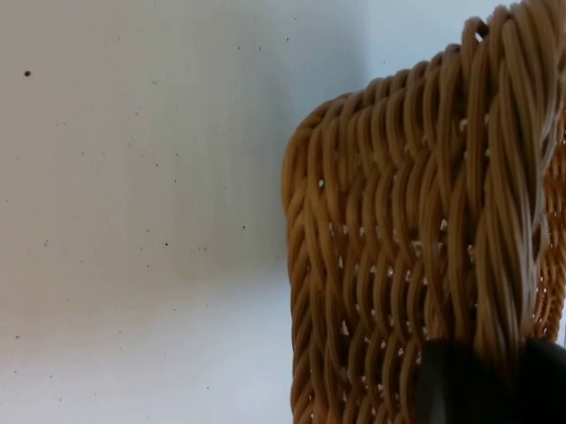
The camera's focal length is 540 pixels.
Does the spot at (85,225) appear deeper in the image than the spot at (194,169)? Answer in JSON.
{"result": false}
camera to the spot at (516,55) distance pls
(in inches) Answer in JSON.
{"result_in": 4.4}
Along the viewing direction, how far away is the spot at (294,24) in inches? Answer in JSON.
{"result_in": 13.9}
